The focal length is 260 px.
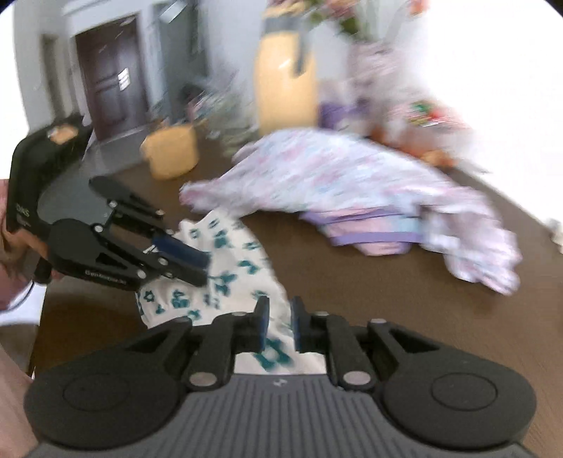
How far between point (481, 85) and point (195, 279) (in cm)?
61.6

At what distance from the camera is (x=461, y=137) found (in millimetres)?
381

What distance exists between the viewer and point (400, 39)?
0.469m

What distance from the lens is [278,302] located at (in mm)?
226

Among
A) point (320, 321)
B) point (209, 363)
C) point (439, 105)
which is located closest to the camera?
point (209, 363)

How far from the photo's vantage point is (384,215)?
1.008 ft

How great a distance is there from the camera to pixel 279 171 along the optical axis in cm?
34.4

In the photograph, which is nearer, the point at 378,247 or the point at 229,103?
the point at 378,247

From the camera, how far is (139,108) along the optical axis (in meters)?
3.143

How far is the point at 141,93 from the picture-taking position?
2996mm

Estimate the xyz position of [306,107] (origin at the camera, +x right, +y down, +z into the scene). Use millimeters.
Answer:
(54, -285, 514)

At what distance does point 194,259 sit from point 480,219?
0.321m

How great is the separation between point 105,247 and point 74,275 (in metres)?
0.036

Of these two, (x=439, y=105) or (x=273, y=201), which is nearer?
(x=273, y=201)

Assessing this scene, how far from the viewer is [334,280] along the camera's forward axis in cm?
26.8

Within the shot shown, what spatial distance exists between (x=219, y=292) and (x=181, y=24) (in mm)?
2818

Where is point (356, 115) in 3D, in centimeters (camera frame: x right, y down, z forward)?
(16.9, -28.4, 53.5)
